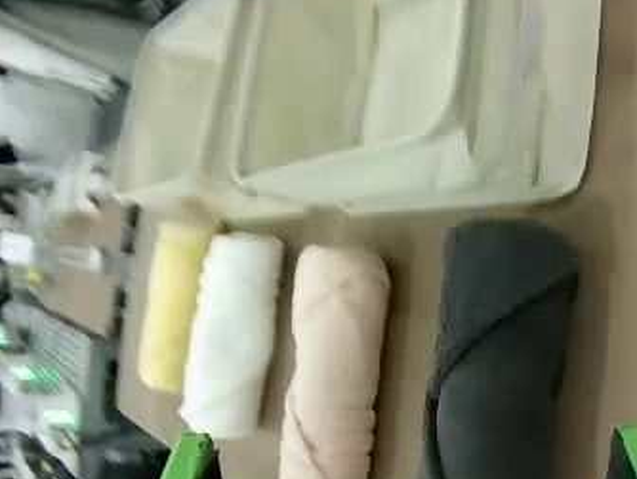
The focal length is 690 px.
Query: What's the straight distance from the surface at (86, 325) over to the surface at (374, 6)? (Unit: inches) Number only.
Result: 70.3
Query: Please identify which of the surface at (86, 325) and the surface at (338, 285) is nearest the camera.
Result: surface at (338, 285)
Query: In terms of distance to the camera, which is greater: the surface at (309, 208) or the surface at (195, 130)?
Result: surface at (195, 130)
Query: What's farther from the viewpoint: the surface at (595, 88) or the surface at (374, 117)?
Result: surface at (374, 117)
